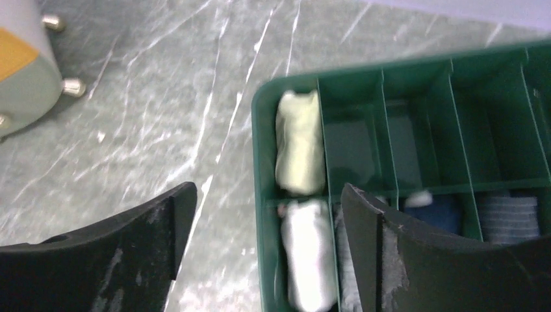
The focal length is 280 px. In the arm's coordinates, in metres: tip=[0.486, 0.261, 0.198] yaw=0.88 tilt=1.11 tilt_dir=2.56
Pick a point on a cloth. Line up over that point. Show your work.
Cloth: pixel (299, 136)
Going straight down, the gripper lands at: (303, 203)
Gap right in the image ≈ -0.004 m
Gap up in the image ≈ 0.068 m
Image right, in the arm's axes = (cos(yaw), sin(yaw)) = (cos(0.88), sin(0.88)) = (0.637, 0.771)
Image up, in the arm's axes = (-sin(yaw), cos(yaw)) = (-0.771, 0.637)
Move = gap right × image right + gap up × image up = -0.004 × (0.637, 0.771) + 0.068 × (-0.771, 0.637) = (-0.055, 0.040) m
New position = tip + move = (0.486, 0.261) + (-0.055, 0.040) = (0.431, 0.301) m
Distance to move = √((-0.055)² + 0.040²) = 0.068 m
Lined up before the move (within 0.02 m)? 0.068 ≥ 0.02, so no
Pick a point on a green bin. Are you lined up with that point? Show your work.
Green bin: pixel (436, 121)
Going straight down, the gripper lands at: (303, 203)
Gap right in the image ≈ 0.137 m
Gap up in the image ≈ 0.085 m
Image right, in the arm's axes = (cos(yaw), sin(yaw)) = (cos(0.88), sin(0.88)) = (0.637, 0.771)
Image up, in the arm's axes = (-sin(yaw), cos(yaw)) = (-0.771, 0.637)
Move = gap right × image right + gap up × image up = 0.137 × (0.637, 0.771) + 0.085 × (-0.771, 0.637) = (0.022, 0.160) m
New position = tip + move = (0.486, 0.261) + (0.022, 0.160) = (0.508, 0.421) m
Distance to move = √(0.022² + 0.160²) = 0.162 m
Lined up (within 0.02 m)? 0.162 ≥ 0.02, so no
